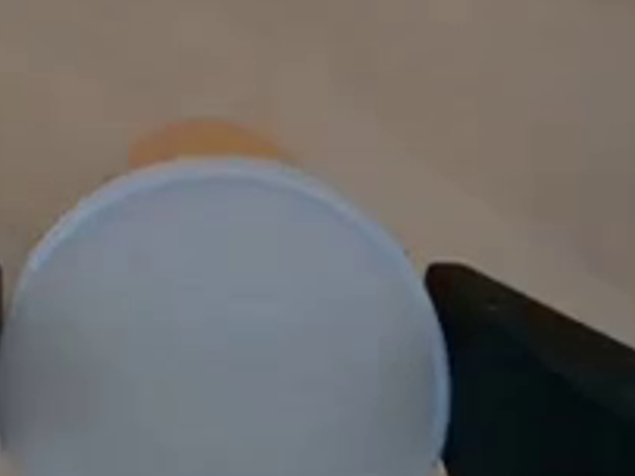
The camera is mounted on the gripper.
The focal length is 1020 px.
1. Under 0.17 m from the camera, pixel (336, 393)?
Yes
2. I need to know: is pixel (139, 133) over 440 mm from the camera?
No
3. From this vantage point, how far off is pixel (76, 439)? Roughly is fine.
10 cm from the camera.
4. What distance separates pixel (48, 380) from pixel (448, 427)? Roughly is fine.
Roughly 4 cm in a straight line.
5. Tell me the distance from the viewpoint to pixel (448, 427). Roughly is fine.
Maybe 10 cm.
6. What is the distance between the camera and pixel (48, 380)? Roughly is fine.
Somewhere near 9 cm.
